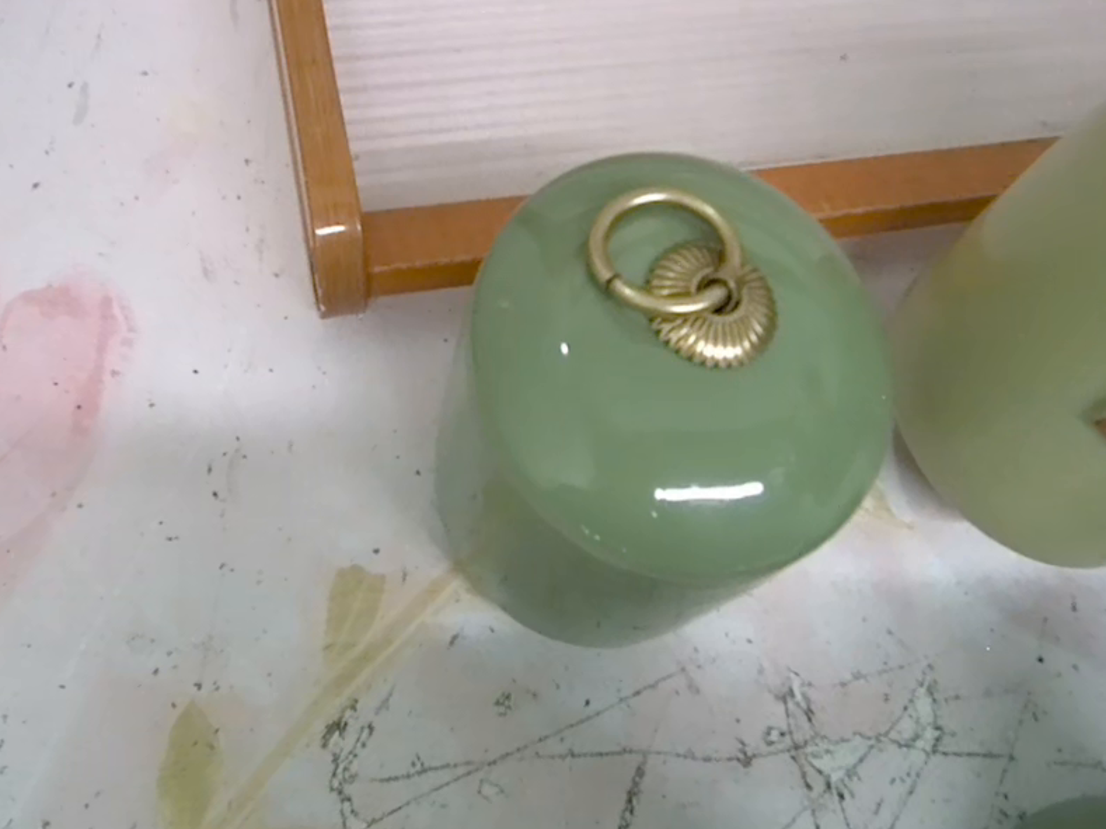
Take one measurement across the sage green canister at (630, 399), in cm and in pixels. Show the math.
Physical size ≈ 7.3 cm
Edge pixels: (456, 365), (888, 450)
Size in pixels = sqrt((888 - 456)^2 + (450 - 365)^2) = 440 px
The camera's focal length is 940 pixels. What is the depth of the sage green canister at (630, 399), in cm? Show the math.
Depth = focal length * physical size / size in pixels = 940 * 7.3 / 440 = 15.6 cm
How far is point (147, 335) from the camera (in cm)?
22.8
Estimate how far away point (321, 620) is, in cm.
21.0
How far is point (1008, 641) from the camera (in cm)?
23.2
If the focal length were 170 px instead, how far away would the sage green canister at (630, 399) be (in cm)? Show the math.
Depth = focal length * physical size / size in pixels = 170 * 7.3 / 440 = 2.8 cm
